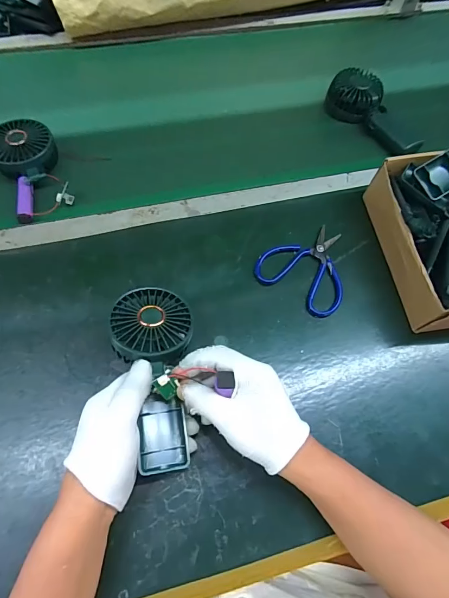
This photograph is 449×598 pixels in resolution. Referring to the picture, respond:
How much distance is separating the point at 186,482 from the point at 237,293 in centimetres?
21.3

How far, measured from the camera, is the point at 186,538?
1.090 feet

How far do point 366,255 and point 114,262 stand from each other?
0.324 meters

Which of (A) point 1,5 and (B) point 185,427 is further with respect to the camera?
(A) point 1,5

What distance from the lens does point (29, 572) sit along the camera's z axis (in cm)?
26.5

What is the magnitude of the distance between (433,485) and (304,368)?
17.1cm

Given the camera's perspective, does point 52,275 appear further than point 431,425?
Yes

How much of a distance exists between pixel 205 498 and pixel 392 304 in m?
0.312

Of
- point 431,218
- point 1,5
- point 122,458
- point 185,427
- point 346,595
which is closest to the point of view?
point 122,458

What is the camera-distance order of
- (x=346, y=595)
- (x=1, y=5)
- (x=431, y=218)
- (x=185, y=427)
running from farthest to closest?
(x=1, y=5) > (x=431, y=218) > (x=346, y=595) > (x=185, y=427)

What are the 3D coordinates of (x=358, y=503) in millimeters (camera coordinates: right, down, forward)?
(113, 172, 296)

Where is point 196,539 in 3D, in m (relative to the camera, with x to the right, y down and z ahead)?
(-0.026, 0.227, 0.332)

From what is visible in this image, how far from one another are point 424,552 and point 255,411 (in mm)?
176

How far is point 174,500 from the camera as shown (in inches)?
13.54

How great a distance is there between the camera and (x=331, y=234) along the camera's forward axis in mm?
469

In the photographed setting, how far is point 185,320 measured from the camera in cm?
37.2

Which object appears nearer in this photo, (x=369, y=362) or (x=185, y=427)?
(x=185, y=427)

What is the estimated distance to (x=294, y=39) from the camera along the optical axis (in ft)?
2.200

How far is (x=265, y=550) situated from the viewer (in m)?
0.332

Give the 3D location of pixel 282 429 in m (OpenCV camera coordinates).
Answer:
(0.050, 0.112, 0.302)

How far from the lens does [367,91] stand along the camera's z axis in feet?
1.835

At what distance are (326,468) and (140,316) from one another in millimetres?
223

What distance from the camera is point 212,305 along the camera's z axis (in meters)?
0.424
